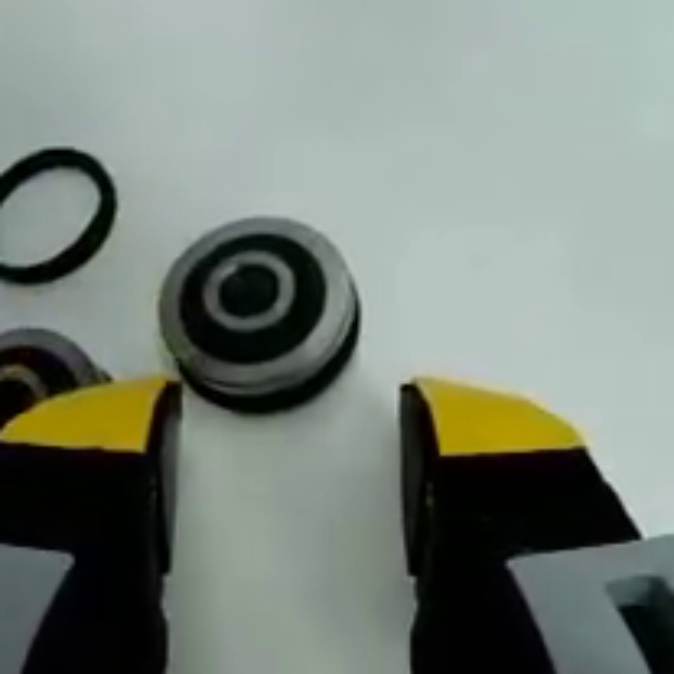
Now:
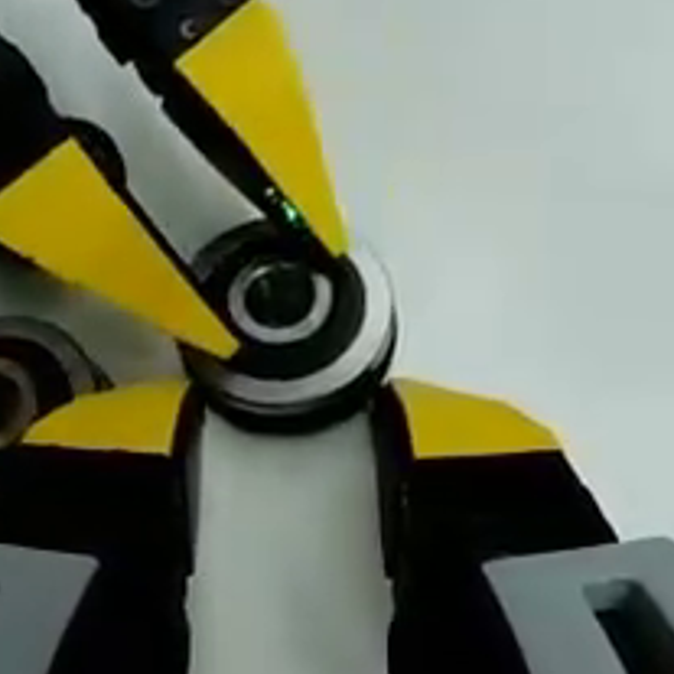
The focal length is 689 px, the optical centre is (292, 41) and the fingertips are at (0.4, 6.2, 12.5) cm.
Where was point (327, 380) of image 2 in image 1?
[294, 361]
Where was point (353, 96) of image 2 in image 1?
[323, 95]
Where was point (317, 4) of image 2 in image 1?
[289, 13]
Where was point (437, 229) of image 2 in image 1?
[403, 212]
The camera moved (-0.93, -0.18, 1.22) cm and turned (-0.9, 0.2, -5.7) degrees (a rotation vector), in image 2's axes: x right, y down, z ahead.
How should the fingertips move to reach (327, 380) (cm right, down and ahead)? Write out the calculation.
Match in image 1: (294, 361)
Lens distortion: too large to triangulate
Depth by eye ≈ 11.2 cm
Right of the camera ≈ 0.6 cm
Down from the camera ≈ 6.0 cm
From the fingertips = (right, down, depth) - fingertips = (0.6, 6.0, 11.2) - (0.4, 6.2, 12.5) = (0.2, -0.2, -1.3) cm
Is that point where the fingertips would close? yes
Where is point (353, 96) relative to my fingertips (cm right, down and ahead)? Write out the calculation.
Match in image 1: (323, 95)
Lens distortion: small
Without the rotation = (323, 95) rotated by (0.9, -0.2, 5.7) degrees = (316, 87)
Disparity in x = 316 - 353 = -37 px
Pixels from centre = 316 - 292 = 24 px
Depth = (focal length · move right - pixels from centre · move ahead) / disparity = (689 · (-0.93) - 24 · 1.22) / (-37) = (-640.77 - 29.28) / (-37) = -670.05 / (-37) = 18.1 cm
Right of the camera = (x - centre x) · depth / focal length = (353 - 292) · 18.1 / 689 = 1.6 cm
Down from the camera = (y - centre y) · depth / focal length = (96 - 41) · 18.1 / 689 = 1.4 cm
From the fingertips = (right, down, depth) - fingertips = (1.6, 1.4, 18.1) - (0.4, 6.2, 12.5) = (1.2, -4.8, 5.6) cm
Is that point where the fingertips would close? no
